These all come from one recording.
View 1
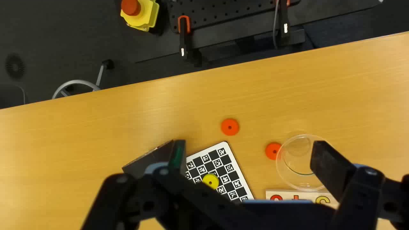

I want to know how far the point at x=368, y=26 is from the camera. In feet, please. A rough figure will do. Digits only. 4
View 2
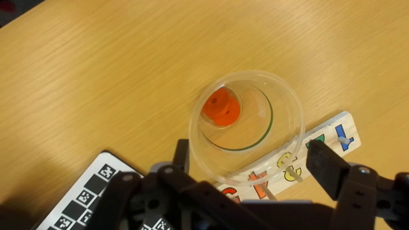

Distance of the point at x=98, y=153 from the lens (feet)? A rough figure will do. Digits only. 1
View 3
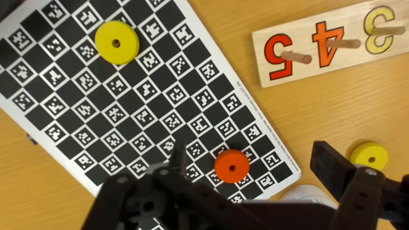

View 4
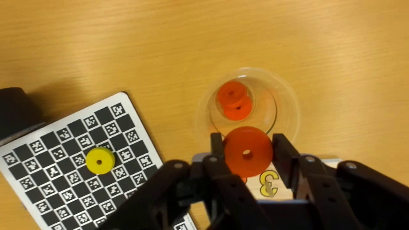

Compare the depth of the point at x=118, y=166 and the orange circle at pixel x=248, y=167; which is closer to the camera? orange circle at pixel x=248, y=167
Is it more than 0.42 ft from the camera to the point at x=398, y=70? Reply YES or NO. YES
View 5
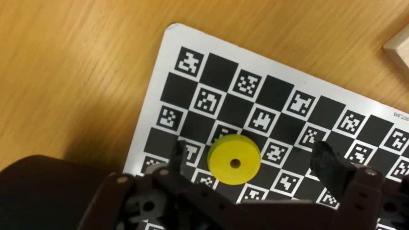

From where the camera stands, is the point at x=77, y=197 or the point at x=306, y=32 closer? point at x=77, y=197
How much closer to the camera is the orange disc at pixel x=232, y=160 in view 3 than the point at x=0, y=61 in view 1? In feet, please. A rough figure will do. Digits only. 6
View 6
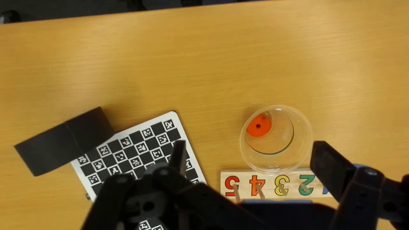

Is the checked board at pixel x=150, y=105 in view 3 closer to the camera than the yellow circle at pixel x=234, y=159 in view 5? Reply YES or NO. NO
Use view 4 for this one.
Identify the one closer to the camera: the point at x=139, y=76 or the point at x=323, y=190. point at x=323, y=190
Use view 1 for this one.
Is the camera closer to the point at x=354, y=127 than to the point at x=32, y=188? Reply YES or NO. YES
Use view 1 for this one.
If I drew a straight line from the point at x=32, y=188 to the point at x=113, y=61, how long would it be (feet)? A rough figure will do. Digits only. 4
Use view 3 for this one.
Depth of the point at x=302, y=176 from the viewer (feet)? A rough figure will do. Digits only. 1
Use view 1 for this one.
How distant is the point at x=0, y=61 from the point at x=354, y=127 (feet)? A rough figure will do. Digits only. 9
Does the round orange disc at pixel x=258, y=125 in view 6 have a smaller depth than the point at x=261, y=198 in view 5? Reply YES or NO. NO
